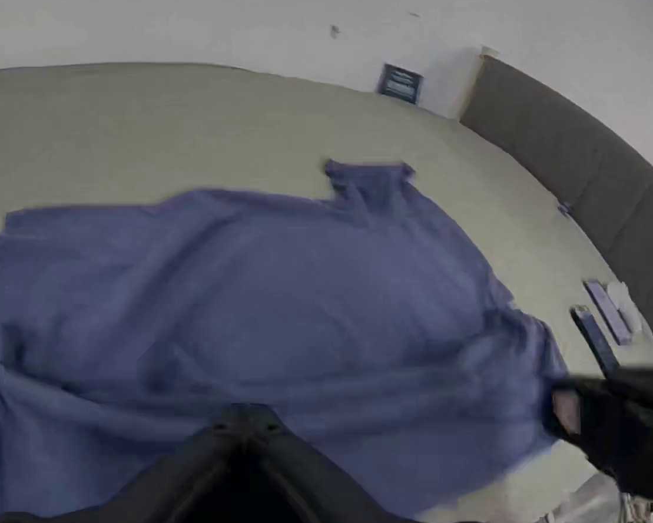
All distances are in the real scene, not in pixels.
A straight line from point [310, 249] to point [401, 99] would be 108 cm long.
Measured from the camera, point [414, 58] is 111 cm away.
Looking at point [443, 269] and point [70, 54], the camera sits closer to point [443, 269].
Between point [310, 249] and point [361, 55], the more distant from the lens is point [361, 55].
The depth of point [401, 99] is 121 cm.
